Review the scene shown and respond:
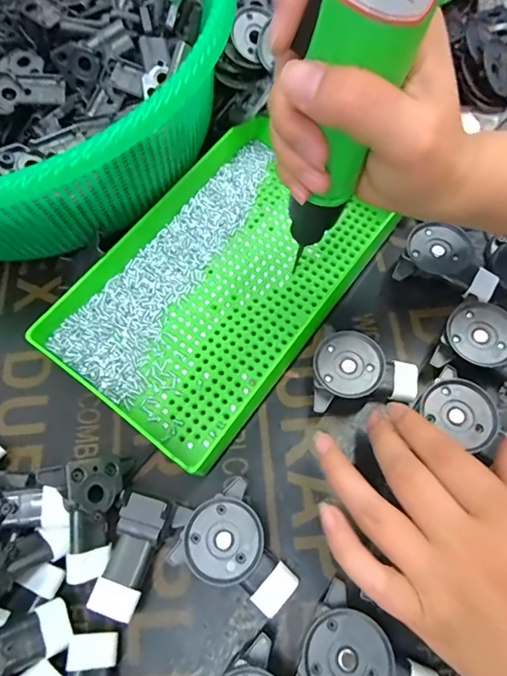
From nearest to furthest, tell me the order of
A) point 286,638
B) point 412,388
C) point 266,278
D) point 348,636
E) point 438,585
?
point 438,585, point 348,636, point 286,638, point 412,388, point 266,278

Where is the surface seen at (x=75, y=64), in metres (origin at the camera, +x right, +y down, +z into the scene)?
(-0.136, -0.209, 0.343)

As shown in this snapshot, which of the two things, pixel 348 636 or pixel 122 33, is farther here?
pixel 122 33

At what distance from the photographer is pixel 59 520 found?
10.20 inches

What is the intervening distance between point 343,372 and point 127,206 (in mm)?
188

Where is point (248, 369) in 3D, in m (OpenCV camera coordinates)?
(-0.003, 0.021, 0.299)

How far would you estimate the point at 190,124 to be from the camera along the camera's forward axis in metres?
0.32

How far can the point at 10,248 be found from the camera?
324mm

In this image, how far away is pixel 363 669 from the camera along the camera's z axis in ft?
0.71

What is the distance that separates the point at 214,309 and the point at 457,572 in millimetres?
210

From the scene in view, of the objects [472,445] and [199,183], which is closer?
[472,445]

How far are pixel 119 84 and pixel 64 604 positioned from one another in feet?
1.14

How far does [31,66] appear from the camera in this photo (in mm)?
334

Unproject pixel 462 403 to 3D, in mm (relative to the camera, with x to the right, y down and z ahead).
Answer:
(123, 39, 263)

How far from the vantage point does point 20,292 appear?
35.7cm

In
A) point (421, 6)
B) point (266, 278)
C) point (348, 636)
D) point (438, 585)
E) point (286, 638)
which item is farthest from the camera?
point (266, 278)

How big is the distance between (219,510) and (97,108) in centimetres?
30.3

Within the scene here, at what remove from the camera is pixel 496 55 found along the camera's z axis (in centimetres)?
35.2

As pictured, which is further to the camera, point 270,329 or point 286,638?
point 270,329

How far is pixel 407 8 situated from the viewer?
0.14 m

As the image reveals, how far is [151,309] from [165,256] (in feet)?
0.14

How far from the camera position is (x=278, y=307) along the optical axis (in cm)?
31.6
